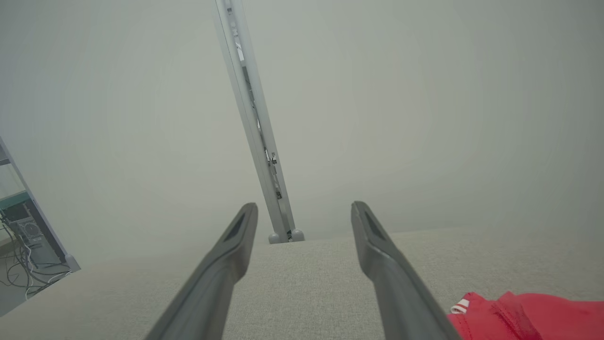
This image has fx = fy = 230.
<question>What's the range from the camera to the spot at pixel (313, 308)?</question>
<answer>Roughly 28.8 cm.</answer>
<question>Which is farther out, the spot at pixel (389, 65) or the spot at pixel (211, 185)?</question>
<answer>The spot at pixel (211, 185).</answer>
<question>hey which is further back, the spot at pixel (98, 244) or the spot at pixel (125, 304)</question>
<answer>The spot at pixel (98, 244), it's more distant.</answer>
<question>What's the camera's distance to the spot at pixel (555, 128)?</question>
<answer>Approximately 52.8 cm.</answer>
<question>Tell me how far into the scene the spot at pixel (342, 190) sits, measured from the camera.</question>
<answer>Its depth is about 69.1 cm.</answer>
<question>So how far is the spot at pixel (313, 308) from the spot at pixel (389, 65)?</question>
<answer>Close to 55.9 cm.</answer>
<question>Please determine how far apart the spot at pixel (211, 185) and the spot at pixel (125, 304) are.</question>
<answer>Roughly 43.5 cm.</answer>
